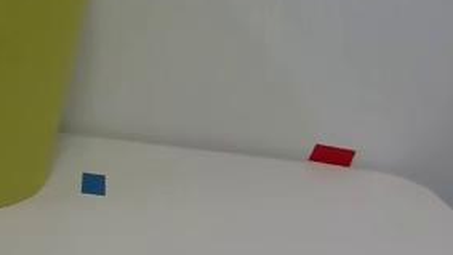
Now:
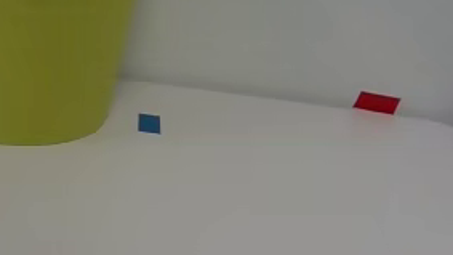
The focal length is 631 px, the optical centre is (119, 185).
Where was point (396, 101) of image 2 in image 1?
[351, 154]
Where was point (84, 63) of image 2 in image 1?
[19, 123]
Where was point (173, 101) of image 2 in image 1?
[121, 158]
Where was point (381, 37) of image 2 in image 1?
[334, 90]
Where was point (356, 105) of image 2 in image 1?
[311, 157]
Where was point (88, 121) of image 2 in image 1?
[27, 183]
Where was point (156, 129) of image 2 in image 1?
[100, 189]
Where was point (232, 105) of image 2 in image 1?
[183, 160]
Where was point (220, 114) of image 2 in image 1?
[170, 171]
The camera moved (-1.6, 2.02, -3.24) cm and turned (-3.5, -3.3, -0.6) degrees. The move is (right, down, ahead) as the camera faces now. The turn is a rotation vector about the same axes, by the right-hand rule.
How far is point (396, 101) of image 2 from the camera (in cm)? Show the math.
In image 1: (351, 154)
Lens distortion: small
Corrected for the turn = (351, 154) rotated by (3.5, 3.3, 0.6) degrees = (395, 117)
Parallax in y = 117 − 101 = 16 px
Pixels from centre = 117 − 185 = -68 px
Depth = (focal length × move down − pixels from centre × move ahead) / parallax = (631 × 2.02 − (-68) × (-3.24)) / 16 = (1274.62 − 220.32) / 16 = 1054.3 / 16 = 65.9 cm
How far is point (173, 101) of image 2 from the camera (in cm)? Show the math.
In image 1: (121, 158)
Lens distortion: small
Corrected for the turn = (121, 158) rotated by (3.5, 3.3, 0.6) degrees = (158, 119)
Parallax in y = 119 − 101 = 18 px
Pixels from centre = 119 − 185 = -66 px
Depth = (focal length × move down − pixels from centre × move ahead) / parallax = (631 × 2.02 − (-66) × (-3.24)) / 18 = (1274.62 − 213.84) / 18 = 1060.78 / 18 = 58.9 cm
